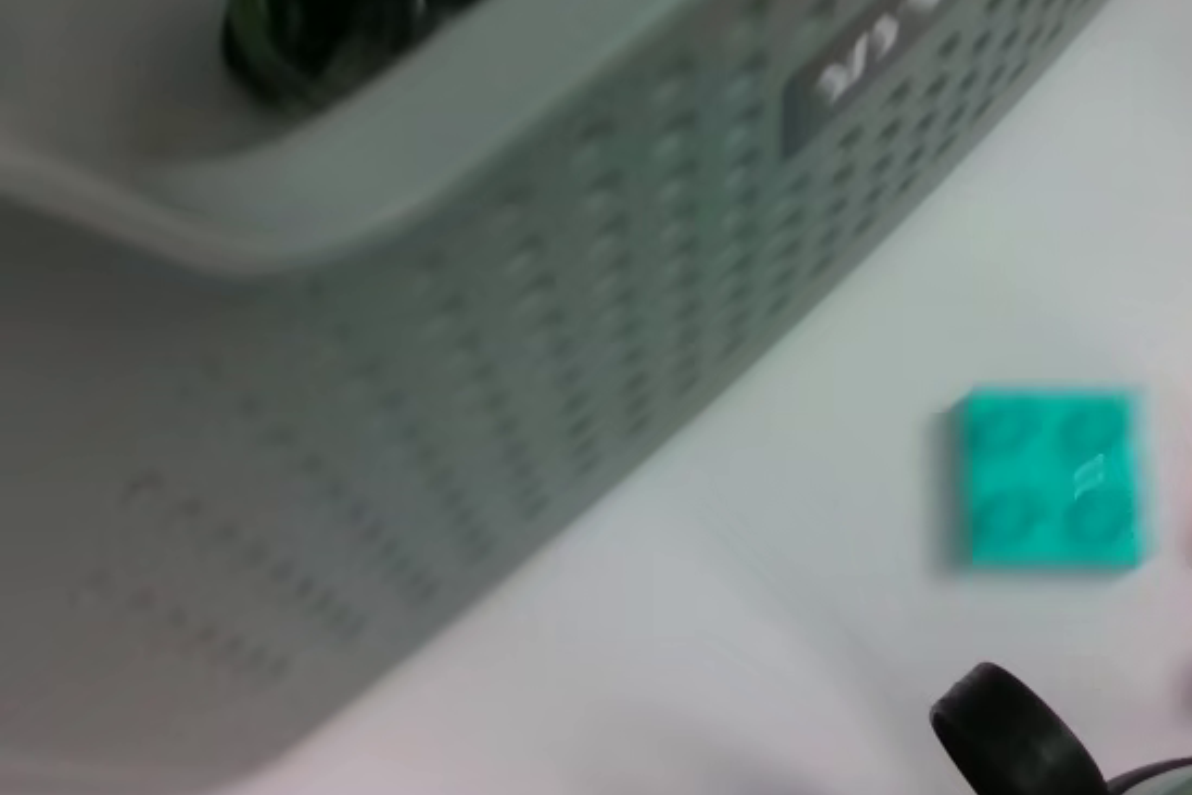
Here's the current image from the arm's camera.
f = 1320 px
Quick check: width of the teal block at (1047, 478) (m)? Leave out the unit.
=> 0.035
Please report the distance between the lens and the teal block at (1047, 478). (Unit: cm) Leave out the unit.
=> 24.3
